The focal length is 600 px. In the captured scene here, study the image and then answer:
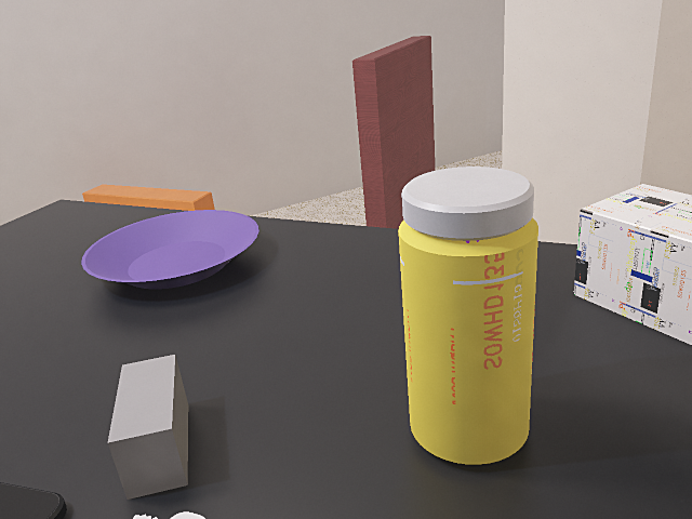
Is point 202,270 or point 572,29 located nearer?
point 202,270

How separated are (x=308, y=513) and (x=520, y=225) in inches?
6.49

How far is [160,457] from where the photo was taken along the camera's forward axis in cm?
29.7

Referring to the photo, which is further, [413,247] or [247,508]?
[247,508]

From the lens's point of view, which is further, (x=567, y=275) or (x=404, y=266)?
(x=567, y=275)

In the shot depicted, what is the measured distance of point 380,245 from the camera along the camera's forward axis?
0.551 metres

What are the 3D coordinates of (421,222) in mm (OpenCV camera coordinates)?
(32, -16, 254)

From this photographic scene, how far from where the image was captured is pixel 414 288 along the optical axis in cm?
26.9

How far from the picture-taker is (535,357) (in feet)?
1.238

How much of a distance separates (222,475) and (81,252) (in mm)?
375

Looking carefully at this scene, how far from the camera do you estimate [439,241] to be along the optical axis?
0.829 ft

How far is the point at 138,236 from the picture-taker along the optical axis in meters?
0.589

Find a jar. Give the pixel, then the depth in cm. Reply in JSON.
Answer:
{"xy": [469, 310], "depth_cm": 25.7}

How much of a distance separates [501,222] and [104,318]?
1.146 feet

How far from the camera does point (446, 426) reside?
11.38 inches

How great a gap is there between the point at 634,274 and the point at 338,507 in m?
0.243

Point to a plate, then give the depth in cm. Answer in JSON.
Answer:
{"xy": [171, 249], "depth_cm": 58.0}

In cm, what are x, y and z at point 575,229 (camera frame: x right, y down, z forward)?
(60.7, -7.9, 159.3)

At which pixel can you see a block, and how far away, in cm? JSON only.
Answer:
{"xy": [150, 427], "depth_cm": 29.4}

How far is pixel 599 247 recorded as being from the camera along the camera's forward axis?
40.8 cm
